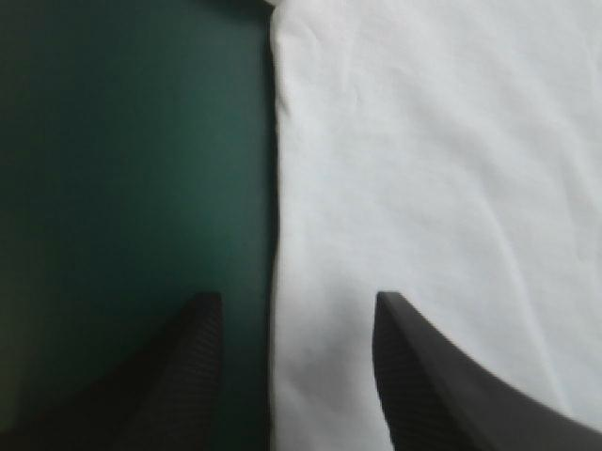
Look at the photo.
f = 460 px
- Break down the path from the hand to the T-shirt @ (422, 169) into its three gripper-frame parts. (Unit: centimeters) Format: JSON Count right and up and forward as positive.
- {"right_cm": 3.9, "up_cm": 2.8, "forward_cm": 4.4}
